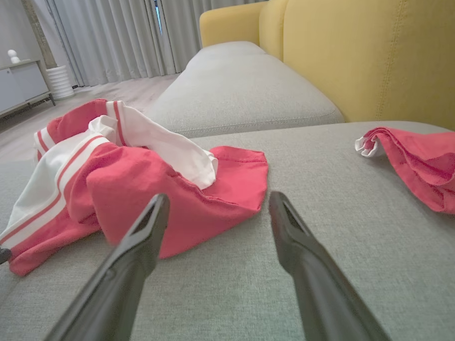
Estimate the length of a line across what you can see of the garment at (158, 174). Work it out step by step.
True span ≈ 25.1 cm
Edges: (23, 191), (266, 161)
Span in pixels = √((266 − 23)² + (191 − 161)²) = 245 px
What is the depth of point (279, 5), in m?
1.441
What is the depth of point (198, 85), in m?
0.829
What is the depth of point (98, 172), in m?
0.169
